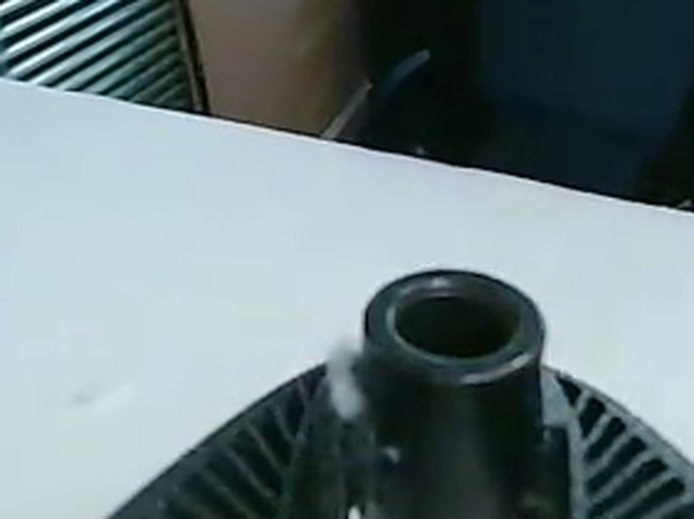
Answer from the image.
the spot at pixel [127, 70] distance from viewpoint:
119 cm
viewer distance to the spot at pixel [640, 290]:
45 cm
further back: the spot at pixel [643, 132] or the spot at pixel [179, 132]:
The spot at pixel [179, 132]
